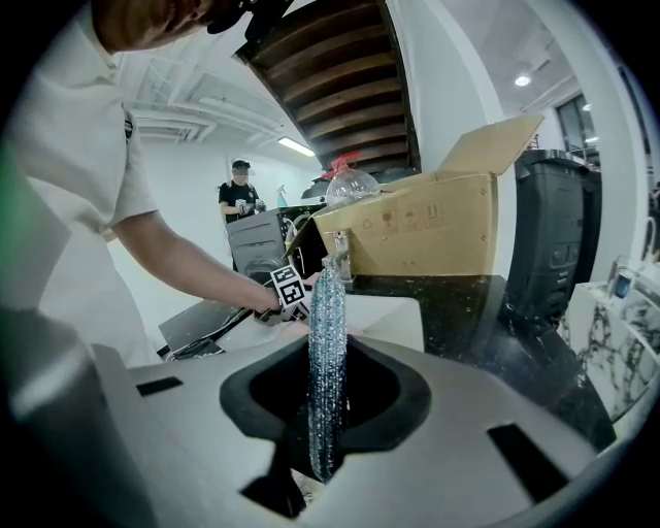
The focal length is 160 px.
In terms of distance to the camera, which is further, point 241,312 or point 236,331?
point 241,312

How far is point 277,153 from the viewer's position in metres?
2.884

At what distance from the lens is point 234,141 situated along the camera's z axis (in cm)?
201.2

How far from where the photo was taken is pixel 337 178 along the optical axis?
2.033ft

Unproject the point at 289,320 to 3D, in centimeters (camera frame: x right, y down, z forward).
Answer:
(-10.6, 15.5, 38.0)

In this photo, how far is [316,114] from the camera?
1375 millimetres

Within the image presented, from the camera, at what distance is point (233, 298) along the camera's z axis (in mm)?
315

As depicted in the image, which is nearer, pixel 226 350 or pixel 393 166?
pixel 226 350

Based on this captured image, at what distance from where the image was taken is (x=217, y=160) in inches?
72.15

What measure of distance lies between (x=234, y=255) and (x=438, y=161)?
1.842m

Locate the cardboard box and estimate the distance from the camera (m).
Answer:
(413, 231), 0.401 m

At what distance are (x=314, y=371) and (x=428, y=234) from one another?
0.435 meters

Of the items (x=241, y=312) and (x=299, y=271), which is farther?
(x=299, y=271)

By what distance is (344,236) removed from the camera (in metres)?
0.460

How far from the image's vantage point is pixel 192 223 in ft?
5.399

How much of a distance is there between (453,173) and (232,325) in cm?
93.4

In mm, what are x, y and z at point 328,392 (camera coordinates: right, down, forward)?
(-1, 79, 77)

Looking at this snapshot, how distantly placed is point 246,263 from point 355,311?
2.912 ft
